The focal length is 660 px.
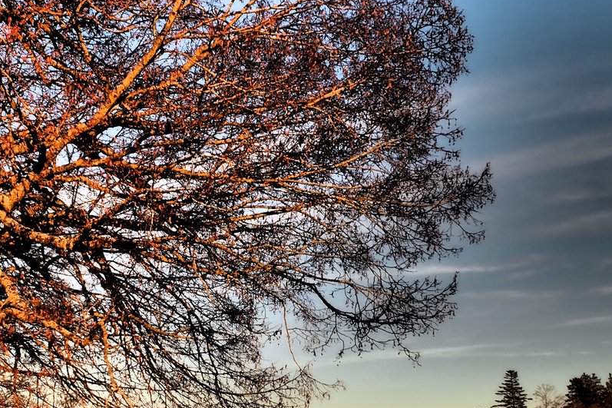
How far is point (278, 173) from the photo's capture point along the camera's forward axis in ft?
23.5

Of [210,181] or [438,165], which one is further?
[438,165]

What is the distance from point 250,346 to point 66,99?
3517 mm

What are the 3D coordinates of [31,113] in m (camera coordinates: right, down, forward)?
(-2.76, -0.90, 6.47)

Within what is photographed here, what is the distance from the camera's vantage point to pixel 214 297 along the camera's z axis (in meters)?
7.44

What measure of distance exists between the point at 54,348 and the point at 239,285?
2.10 metres

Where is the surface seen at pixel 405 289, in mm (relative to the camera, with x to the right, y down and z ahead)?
(1142, 1004, 7782)

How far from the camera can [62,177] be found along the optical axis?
21.4 ft

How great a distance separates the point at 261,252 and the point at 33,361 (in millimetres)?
3261

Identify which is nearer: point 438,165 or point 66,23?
point 66,23

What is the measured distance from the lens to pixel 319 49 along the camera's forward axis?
7134mm

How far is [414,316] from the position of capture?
7742 millimetres

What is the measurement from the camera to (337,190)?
7441 mm

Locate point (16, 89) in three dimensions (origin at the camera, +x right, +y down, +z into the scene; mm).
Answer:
(-2890, -1137, 6435)

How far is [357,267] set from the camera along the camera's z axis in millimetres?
7905

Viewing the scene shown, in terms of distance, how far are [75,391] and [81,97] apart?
3217mm

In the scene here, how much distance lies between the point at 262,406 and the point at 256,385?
26 centimetres

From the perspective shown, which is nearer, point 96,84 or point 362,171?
point 96,84

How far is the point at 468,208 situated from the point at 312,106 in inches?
97.0

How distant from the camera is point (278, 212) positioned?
23.8 ft

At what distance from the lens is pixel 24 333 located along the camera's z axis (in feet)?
23.7
